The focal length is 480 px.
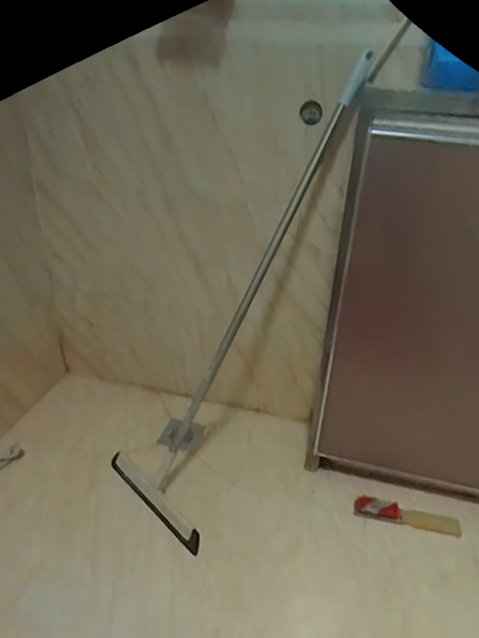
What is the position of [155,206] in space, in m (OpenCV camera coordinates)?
(-0.189, -0.254, 1.071)

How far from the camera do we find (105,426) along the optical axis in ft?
4.028

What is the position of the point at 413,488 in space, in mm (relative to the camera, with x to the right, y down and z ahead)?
(379, 371, 1037)

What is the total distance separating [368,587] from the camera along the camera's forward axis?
2.853 ft

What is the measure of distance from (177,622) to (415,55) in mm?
1076

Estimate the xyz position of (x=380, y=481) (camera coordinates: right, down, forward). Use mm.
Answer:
(312, 361, 1057)

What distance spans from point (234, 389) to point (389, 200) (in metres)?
0.641

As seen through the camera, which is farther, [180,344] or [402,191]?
[180,344]

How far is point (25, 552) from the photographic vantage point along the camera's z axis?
98.5cm

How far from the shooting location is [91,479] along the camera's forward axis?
43.91 inches

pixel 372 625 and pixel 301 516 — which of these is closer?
pixel 372 625

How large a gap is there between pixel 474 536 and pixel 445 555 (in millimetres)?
81

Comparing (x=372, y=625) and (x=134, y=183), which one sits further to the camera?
(x=134, y=183)

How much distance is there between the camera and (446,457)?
40.36 inches

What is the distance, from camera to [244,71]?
2.975 ft

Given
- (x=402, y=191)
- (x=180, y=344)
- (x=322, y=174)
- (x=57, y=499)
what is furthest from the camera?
(x=180, y=344)

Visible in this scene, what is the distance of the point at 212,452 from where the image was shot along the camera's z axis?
45.10 inches

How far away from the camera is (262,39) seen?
870mm

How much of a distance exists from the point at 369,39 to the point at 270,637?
1035 mm

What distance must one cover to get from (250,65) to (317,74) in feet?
0.417

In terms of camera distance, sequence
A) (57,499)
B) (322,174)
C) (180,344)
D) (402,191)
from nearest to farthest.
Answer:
(402,191), (322,174), (57,499), (180,344)

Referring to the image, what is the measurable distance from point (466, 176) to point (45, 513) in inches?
42.99

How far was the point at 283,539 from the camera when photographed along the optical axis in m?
0.958
